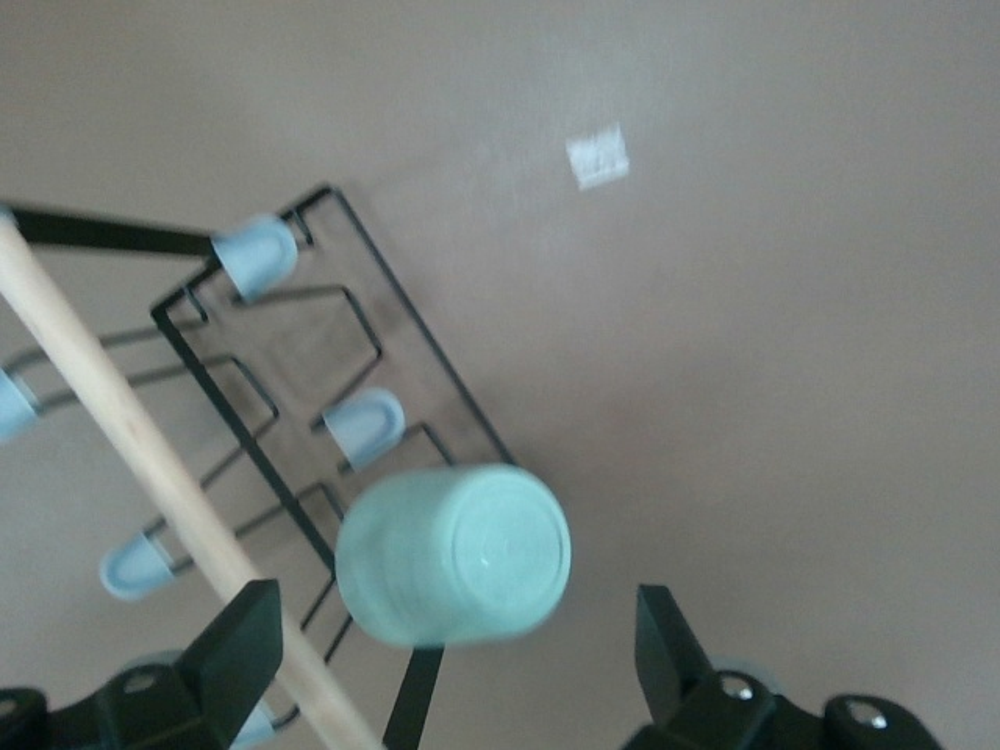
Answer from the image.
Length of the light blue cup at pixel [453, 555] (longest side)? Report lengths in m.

0.090m

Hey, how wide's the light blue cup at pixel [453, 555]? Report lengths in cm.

6.3cm

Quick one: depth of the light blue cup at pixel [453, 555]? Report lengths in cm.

20.9cm

